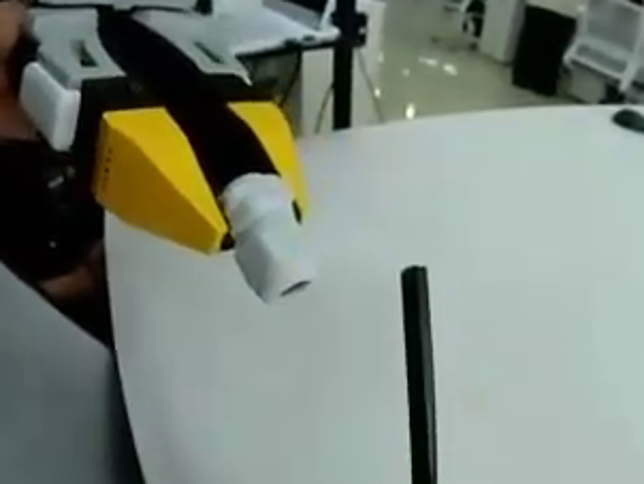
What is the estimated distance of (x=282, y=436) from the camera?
0.279 m

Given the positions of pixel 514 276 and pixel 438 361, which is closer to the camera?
pixel 438 361

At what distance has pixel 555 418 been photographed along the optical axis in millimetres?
273

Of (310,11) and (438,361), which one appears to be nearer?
(438,361)

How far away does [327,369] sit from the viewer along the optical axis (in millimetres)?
321

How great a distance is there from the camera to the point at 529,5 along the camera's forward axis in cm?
282.6

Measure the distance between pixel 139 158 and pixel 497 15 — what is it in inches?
165.89

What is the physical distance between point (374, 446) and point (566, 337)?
0.633 feet

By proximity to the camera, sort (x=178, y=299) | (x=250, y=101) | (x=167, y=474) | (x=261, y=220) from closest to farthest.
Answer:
(x=261, y=220) < (x=250, y=101) < (x=167, y=474) < (x=178, y=299)

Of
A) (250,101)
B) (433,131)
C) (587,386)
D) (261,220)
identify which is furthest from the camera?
(433,131)

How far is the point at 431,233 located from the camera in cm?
45.1

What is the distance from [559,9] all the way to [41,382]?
3.446m

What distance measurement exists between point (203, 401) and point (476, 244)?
0.299 m

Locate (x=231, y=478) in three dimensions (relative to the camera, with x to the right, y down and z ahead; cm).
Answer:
(-6.3, 14.6, 25.5)

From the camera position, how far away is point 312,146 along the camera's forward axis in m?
0.612

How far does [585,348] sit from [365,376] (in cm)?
18.9

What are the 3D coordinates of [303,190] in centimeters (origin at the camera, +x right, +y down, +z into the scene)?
(-0.6, -1.5, 13.3)

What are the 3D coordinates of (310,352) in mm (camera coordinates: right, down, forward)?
(-10, 83, 335)

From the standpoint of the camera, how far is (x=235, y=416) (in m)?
0.292

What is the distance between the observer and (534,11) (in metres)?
2.841

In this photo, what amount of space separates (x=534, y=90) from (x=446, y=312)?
3392 millimetres

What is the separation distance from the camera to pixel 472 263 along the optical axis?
0.414 metres

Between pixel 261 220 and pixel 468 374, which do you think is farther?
pixel 468 374
